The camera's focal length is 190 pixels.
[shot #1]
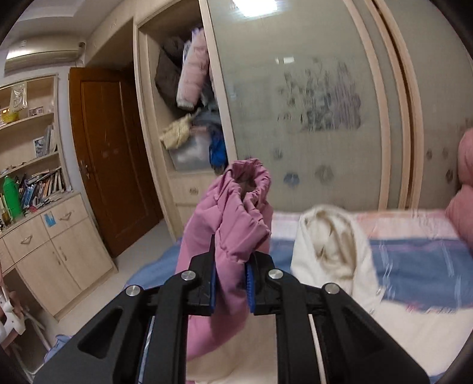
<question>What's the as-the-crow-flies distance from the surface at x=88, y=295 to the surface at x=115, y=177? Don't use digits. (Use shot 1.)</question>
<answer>one hundred twenty centimetres</answer>
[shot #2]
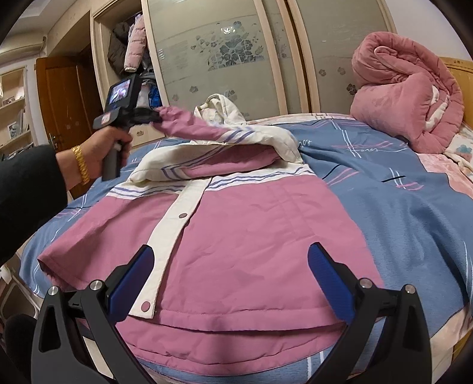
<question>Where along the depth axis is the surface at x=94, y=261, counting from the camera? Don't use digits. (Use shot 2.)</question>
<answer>twenty-one centimetres</answer>
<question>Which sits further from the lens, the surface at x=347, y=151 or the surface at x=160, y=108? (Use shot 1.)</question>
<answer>the surface at x=160, y=108</answer>
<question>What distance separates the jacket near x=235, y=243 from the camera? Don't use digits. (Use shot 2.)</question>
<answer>twenty-two centimetres</answer>
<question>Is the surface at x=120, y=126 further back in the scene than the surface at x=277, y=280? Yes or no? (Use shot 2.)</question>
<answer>yes</answer>
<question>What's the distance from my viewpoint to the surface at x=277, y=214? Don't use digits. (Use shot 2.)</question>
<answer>twenty-five centimetres</answer>
